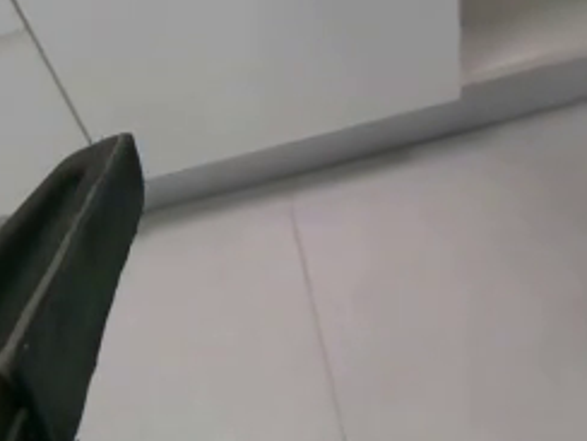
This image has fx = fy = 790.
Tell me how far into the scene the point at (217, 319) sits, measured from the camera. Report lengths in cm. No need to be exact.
Approx. 85 cm.
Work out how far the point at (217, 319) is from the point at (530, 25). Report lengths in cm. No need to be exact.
Approx. 48 cm.
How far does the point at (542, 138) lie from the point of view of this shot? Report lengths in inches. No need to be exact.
Approx. 37 in.
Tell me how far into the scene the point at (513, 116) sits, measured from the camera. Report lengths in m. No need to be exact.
Approx. 0.95 m.
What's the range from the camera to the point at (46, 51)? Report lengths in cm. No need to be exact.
Approx. 70 cm.
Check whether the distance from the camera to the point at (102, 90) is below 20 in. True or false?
False.
